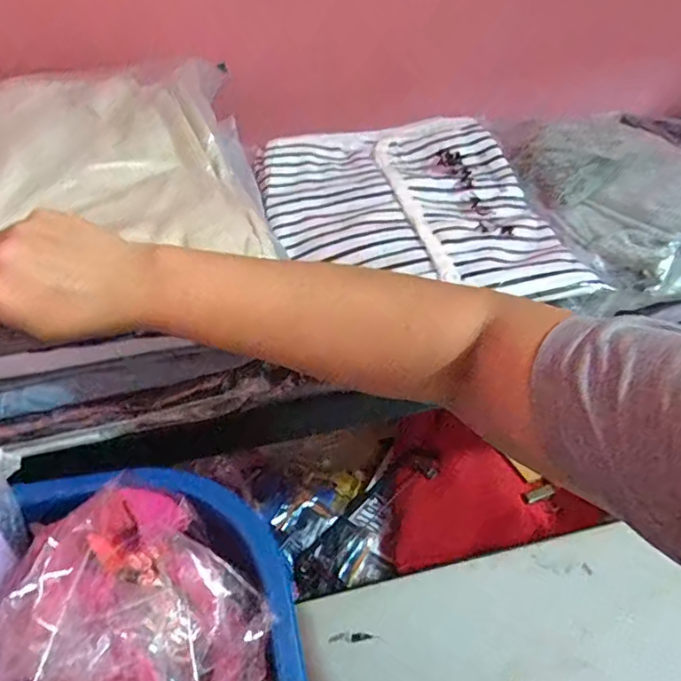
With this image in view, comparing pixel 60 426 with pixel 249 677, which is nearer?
pixel 249 677

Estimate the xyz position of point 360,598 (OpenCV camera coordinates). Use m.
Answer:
(0.020, 0.262, 0.553)

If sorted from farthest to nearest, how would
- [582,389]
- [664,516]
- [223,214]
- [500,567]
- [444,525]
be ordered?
[444,525], [500,567], [223,214], [582,389], [664,516]

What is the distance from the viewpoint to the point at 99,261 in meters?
0.32

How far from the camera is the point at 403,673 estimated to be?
20.13 inches

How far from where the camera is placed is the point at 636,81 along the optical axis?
69.0cm

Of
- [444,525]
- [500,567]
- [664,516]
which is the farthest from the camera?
[444,525]

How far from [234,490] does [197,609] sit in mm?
888

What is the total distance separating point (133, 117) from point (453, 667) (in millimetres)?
595

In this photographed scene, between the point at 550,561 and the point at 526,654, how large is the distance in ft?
0.32

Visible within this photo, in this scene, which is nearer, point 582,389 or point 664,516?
point 664,516

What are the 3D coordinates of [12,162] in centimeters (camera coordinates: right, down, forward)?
(-26.8, -14.6, 44.5)

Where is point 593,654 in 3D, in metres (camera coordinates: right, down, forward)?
(0.236, 0.294, 0.507)

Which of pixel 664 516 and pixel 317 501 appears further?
pixel 317 501

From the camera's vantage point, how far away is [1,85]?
0.53 meters

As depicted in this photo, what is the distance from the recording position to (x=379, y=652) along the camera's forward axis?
0.52m

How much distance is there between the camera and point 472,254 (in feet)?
1.49

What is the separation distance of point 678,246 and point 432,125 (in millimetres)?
279

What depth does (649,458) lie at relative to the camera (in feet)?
0.75

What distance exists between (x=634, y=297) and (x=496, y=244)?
0.13 m

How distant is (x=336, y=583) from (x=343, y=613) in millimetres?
515

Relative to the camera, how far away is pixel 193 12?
869 millimetres

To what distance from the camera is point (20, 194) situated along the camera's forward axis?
41.8cm
